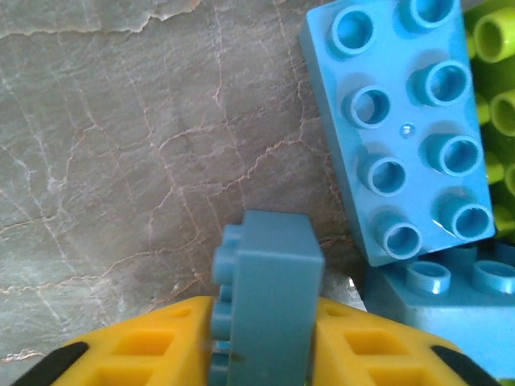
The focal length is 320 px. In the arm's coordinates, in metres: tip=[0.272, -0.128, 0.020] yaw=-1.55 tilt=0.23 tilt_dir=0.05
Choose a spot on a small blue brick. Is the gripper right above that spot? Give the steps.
Small blue brick: pixel (269, 290)
Where the gripper would land: (257, 310)
Gap right in the image ≈ 0.003 m
Gap up in the image ≈ 0.018 m
Image right, in the arm's axes = (cos(yaw), sin(yaw)) = (cos(-1.55), sin(-1.55)) = (0.021, -1.000)
Image up, in the arm's axes = (-sin(yaw), cos(yaw)) = (1.000, 0.021)
Move = gap right × image right + gap up × image up = 0.003 × (0.021, -1.000) + 0.018 × (1.000, 0.021) = (0.018, -0.003) m
New position = tip + move = (0.272, -0.128) + (0.018, -0.003) = (0.290, -0.131) m
Distance to move = √(0.018² + (-0.003)²) = 0.018 m
Lined up (within 0.02 m)? 0.018 < 0.02, so yes
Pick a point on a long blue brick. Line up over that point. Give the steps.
Long blue brick: pixel (398, 121)
Where the gripper would land: (257, 310)
Gap right in the image ≈ 0.034 m
Gap up in the image ≈ 0.054 m
Image right, in the arm's axes = (cos(yaw), sin(yaw)) = (cos(-1.55), sin(-1.55)) = (0.021, -1.000)
Image up, in the arm's axes = (-sin(yaw), cos(yaw)) = (1.000, 0.021)
Move = gap right × image right + gap up × image up = 0.034 × (0.021, -1.000) + 0.054 × (1.000, 0.021) = (0.055, -0.033) m
New position = tip + move = (0.272, -0.128) + (0.055, -0.033) = (0.327, -0.161) m
Distance to move = √(0.055² + (-0.033)²) = 0.064 m
Lined up before moving (within 0.02 m)? 0.064 ≥ 0.02, so no
